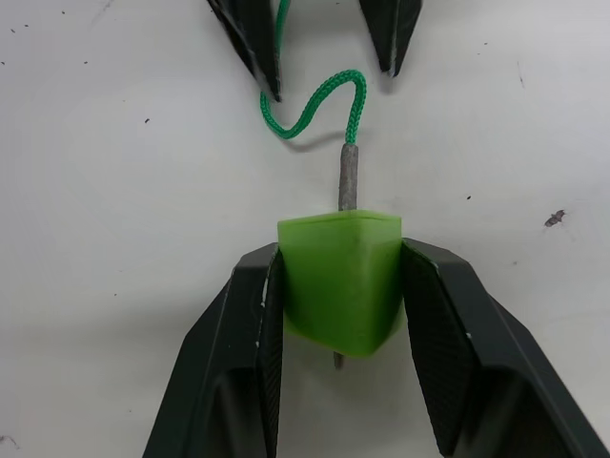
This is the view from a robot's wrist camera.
[request] Tell me how far into the scene the light green block at (340, 281) sits, measured from the camera. Use centimetres. Number only.
[reply] 8.2
[request] Estimate, in the real 3D scene, the distance from the spot at pixel (150, 394) to the light green block at (340, 281). Use centimetres. Number only.
[reply] 5.5
[request] Where along the depth axis is the spot at pixel (344, 187), counting from the camera (centimetres)? Number only.
[reply] 10.1
[request] What is the Euclidean distance between the spot at pixel (500, 83) and the spot at pixel (375, 24) (centimetres)? Number only.
[reply] 4.3
[request] Which is closer to where the photo was taken from, the spot at pixel (500, 83) or the spot at pixel (366, 262)?
[reply] spot at pixel (366, 262)
[request] Between the spot at pixel (550, 101) and the spot at pixel (150, 394), what's closest to the camera?
[reply] spot at pixel (150, 394)
[request] depth of the spot at pixel (375, 24)
Use centimetres. Number only.
[reply] 10.1
[request] Give an estimate of the distance between the spot at pixel (550, 101) and the spot at pixel (590, 343). Use centimetres. Number only.
[reply] 7.0
